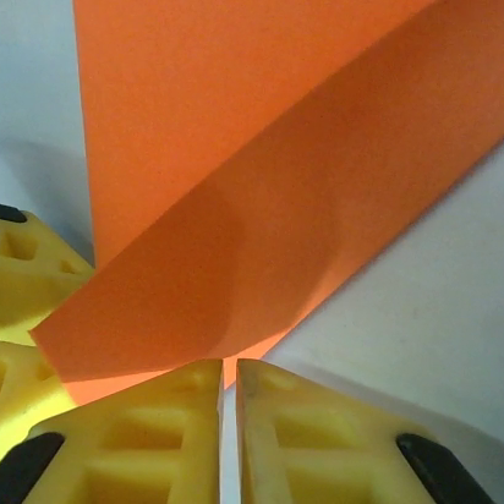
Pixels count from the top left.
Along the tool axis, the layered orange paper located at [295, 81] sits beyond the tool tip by 1.9 centimetres.
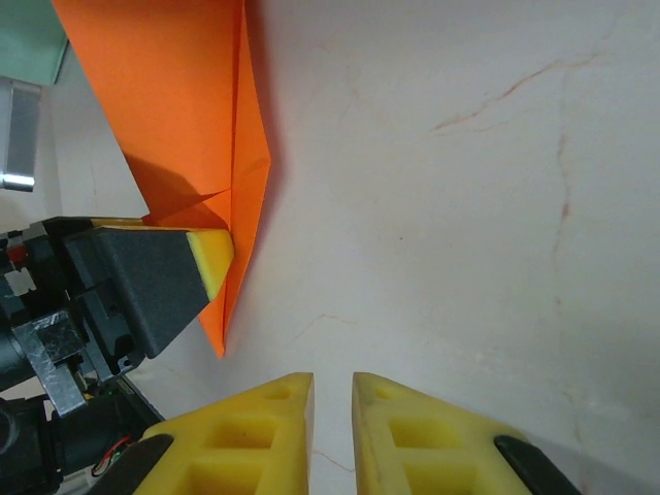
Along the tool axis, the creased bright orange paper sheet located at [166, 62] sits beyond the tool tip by 11.8 centimetres.
